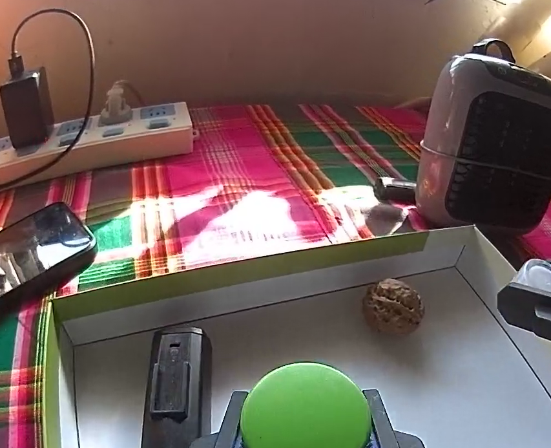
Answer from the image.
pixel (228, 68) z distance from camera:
46.5 cm
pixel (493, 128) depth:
22.9 cm
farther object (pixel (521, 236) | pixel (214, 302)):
Pixel (521, 236)
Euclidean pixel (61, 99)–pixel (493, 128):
45.5 cm
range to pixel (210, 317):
19.7 cm
